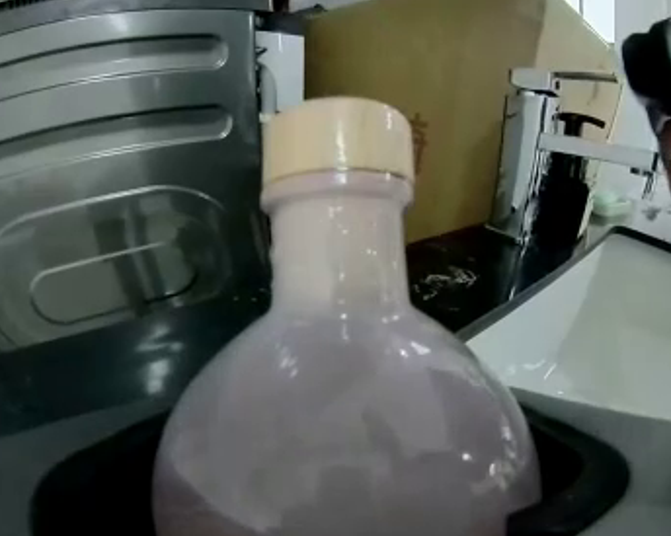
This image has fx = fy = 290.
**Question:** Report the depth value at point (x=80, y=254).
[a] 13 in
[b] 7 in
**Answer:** [a] 13 in

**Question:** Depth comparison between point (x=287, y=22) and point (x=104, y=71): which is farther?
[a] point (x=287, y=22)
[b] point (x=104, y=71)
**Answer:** [a] point (x=287, y=22)

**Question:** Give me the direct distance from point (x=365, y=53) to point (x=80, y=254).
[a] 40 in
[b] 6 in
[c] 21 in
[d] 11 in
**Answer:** [c] 21 in

